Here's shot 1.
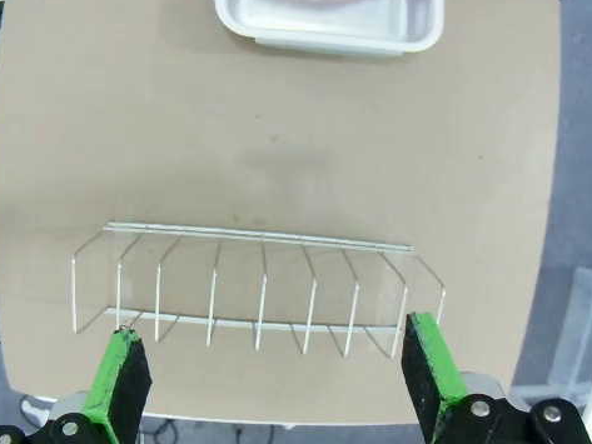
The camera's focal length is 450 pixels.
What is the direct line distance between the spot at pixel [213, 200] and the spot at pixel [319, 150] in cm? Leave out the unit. 11.0
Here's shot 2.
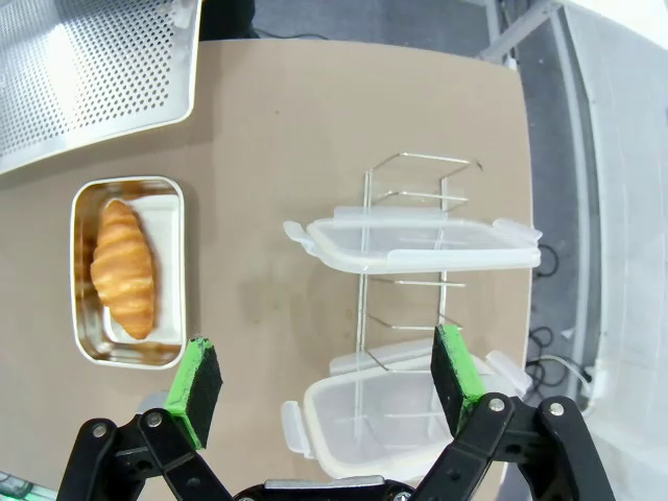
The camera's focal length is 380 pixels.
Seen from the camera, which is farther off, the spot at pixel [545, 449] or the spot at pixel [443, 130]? spot at pixel [443, 130]
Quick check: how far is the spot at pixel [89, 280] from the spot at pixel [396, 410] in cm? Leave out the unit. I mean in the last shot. 37.4
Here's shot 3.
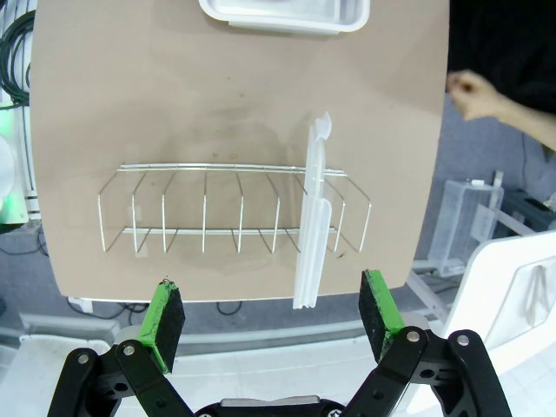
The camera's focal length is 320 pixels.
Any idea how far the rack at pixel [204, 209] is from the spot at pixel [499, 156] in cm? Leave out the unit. 180.2
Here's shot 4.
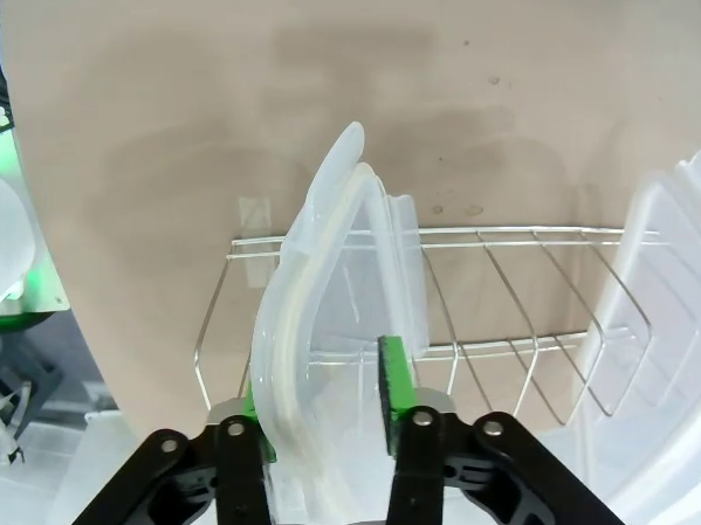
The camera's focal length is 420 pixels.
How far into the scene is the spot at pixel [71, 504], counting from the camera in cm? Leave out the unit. 121.8
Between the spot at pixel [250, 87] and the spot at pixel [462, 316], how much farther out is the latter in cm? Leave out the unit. 6.3
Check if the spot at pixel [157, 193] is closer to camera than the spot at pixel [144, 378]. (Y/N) Y.
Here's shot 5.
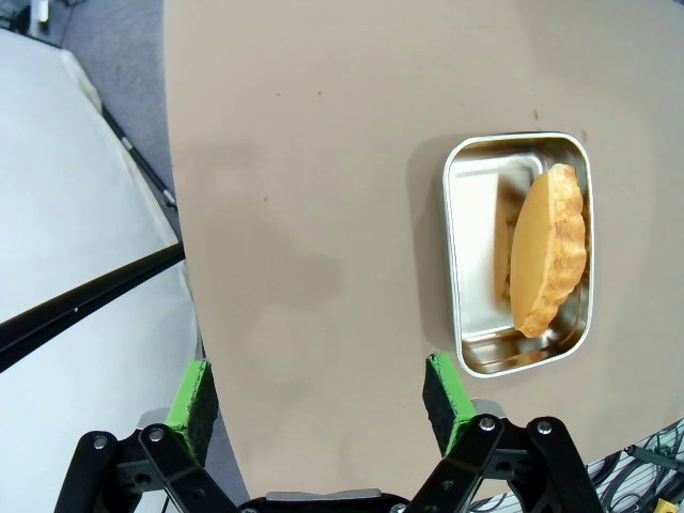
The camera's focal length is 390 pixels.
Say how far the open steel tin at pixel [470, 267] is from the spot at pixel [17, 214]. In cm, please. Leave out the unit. 77.7
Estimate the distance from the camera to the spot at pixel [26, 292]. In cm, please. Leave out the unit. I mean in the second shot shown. 36.8
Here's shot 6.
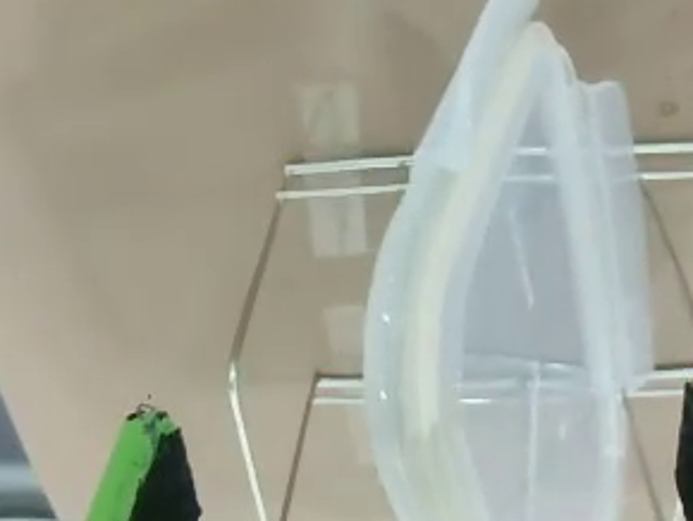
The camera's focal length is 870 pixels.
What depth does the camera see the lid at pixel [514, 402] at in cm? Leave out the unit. 30.8
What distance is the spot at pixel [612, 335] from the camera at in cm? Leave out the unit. 29.0
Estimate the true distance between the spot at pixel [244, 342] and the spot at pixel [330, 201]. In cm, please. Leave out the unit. 6.9
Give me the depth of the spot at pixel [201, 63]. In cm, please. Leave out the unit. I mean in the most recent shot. 27.3
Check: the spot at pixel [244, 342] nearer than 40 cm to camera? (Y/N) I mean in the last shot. Y.
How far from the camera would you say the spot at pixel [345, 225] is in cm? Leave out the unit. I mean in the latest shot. 29.2
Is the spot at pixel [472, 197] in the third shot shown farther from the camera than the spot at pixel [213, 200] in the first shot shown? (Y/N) Y.
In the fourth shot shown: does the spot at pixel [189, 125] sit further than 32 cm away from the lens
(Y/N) N.
